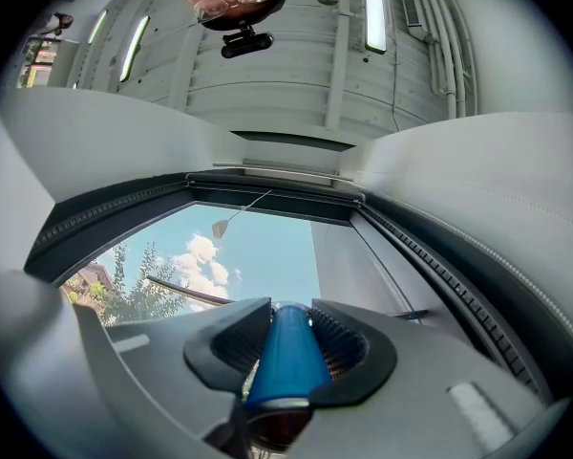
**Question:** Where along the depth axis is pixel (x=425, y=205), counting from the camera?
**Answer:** 9.6 in

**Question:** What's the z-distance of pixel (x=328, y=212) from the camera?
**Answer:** 19.8 in

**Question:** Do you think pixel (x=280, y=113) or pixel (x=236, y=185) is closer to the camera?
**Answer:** pixel (x=236, y=185)

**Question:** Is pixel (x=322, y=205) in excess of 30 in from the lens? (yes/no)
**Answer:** no

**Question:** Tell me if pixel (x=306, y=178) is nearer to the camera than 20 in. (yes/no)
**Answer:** no

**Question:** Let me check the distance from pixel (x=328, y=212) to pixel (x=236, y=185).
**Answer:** 13.3 in

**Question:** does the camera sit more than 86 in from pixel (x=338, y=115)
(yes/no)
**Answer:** no

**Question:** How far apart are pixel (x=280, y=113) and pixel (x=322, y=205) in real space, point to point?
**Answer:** 50.6 in

